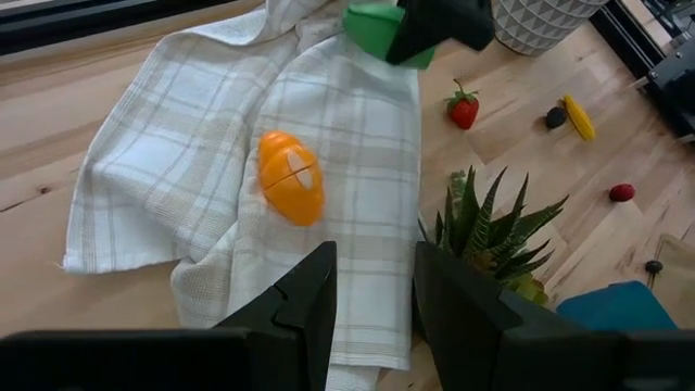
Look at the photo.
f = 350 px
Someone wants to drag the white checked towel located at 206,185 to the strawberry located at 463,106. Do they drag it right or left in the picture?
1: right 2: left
1
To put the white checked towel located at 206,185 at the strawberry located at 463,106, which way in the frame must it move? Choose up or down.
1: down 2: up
2
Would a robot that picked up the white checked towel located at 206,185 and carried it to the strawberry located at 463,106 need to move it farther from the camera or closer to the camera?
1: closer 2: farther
2
